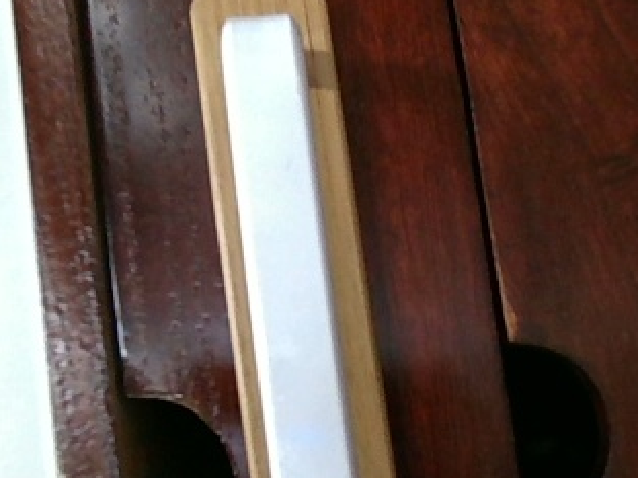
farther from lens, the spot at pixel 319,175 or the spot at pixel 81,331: the spot at pixel 81,331
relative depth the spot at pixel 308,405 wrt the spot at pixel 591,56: -43mm
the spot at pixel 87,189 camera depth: 179mm
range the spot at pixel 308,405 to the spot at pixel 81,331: 60mm
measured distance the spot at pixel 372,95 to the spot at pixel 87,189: 65mm
